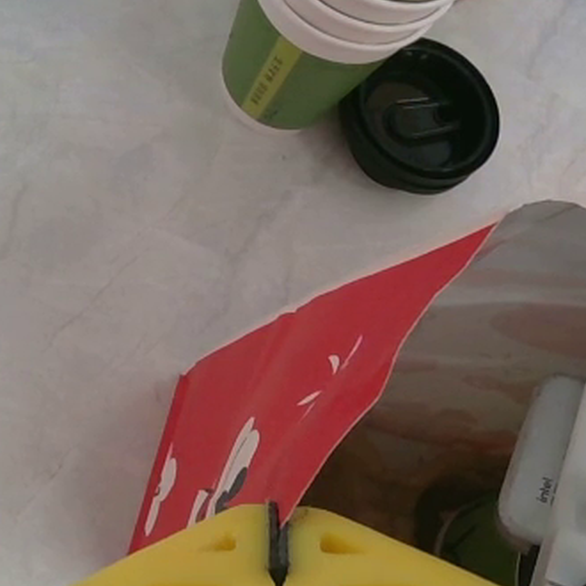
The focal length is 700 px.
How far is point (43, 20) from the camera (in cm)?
36.5
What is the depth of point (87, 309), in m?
0.335
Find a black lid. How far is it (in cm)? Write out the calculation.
Pixel: (421, 118)
Endpoints: (366, 173), (478, 72)
Size in the image = √((478 − 366)² + (173 − 72)²) = 151 px
Real size ≈ 9.0 cm
Depth = focal length × real size ÷ size in the image = 700 × 9.0 ÷ 151 = 41.7 cm
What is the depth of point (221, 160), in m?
0.378
